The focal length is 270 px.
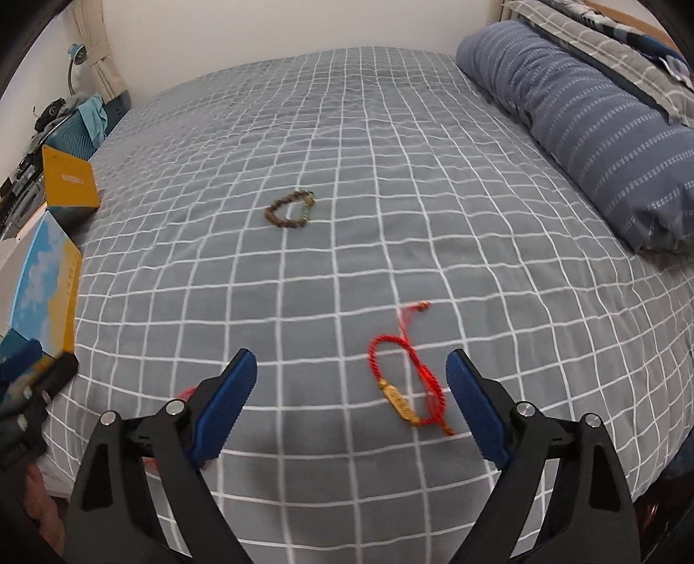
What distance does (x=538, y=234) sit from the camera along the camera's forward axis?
9.75 inches

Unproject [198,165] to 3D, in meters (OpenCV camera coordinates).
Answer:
(-0.277, -0.208, 0.385)

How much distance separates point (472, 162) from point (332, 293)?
30.3 cm

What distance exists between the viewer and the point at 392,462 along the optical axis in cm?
15.1

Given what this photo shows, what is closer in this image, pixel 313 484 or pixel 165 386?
pixel 313 484

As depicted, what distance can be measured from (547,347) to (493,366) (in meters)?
0.061

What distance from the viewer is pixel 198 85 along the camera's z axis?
68.4cm

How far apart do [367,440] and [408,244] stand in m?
0.176

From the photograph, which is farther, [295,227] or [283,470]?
[295,227]

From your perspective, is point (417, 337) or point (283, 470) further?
point (417, 337)

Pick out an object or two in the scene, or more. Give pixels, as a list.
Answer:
- long blue striped pillow [607,129]
- brown bead bracelet [289,209]

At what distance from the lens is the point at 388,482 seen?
142 millimetres

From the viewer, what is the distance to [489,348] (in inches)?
7.52

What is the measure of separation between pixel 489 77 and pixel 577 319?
0.681m

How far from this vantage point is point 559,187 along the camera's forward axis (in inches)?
12.26

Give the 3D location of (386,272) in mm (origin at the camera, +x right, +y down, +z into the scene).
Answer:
(28, -9, 234)

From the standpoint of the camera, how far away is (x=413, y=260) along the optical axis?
24.1 centimetres

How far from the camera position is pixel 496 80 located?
0.463m
